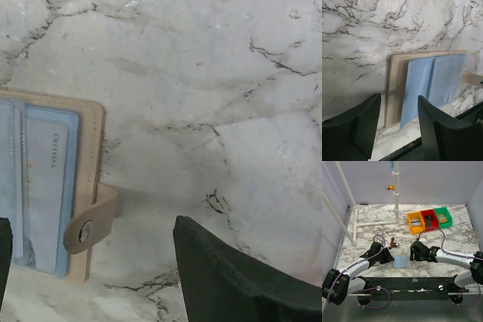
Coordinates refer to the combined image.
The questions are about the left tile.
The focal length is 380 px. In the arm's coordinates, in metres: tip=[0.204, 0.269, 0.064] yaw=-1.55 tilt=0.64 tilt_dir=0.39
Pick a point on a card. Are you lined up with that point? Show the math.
Card: pixel (49, 190)
Going straight down, the gripper lands at: (103, 210)
Error right in the image: about -0.036 m
Error up in the image: about -0.001 m
Image right, in the arm's axes = (cos(yaw), sin(yaw)) = (cos(-1.55), sin(-1.55)) = (0.021, -1.000)
Image up, in the arm's axes = (-sin(yaw), cos(yaw)) = (1.000, 0.021)
Move = error right * image right + error up * image up = -0.036 * (0.021, -1.000) + (-0.001) * (1.000, 0.021) = (-0.002, 0.036) m
Target = tip + move = (0.204, 0.269) + (-0.002, 0.036) = (0.202, 0.305) m
Length of the move = sqrt((-0.002)^2 + 0.036^2) = 0.036 m
Lined up (within 0.02 m)? 0.036 >= 0.02, so no
